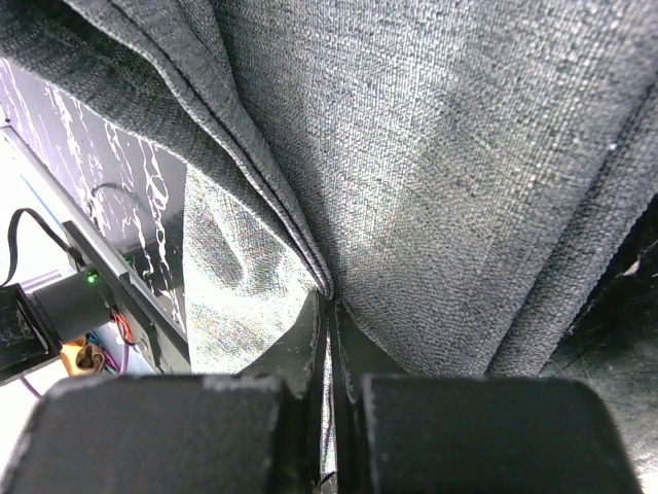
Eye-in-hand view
Which one is more in the foreground, the surface at (284, 190) or the surface at (421, 217)? The surface at (421, 217)
dist the surface at (588, 103) to the surface at (412, 121)? (in meters) 0.037 metres
Tell me how far it is between the surface at (46, 203) and the surface at (159, 247). (in meters) 0.353 metres
